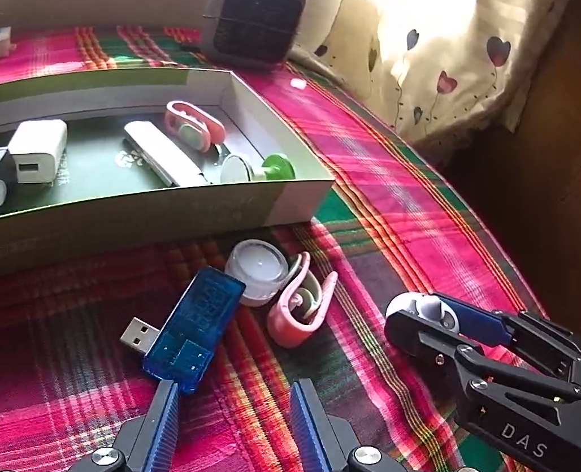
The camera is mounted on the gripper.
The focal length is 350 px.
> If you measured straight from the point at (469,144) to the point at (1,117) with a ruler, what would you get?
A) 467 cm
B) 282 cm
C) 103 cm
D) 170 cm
C) 103 cm
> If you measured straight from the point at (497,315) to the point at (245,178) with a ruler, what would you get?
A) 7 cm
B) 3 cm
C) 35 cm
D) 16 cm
D) 16 cm
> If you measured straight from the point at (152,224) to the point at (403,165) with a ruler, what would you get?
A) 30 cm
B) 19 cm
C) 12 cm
A) 30 cm
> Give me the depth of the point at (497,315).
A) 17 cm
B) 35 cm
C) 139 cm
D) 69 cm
A) 17 cm
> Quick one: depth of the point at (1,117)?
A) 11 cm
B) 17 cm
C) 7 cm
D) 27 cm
B) 17 cm
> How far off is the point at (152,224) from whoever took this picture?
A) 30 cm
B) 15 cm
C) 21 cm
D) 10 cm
B) 15 cm
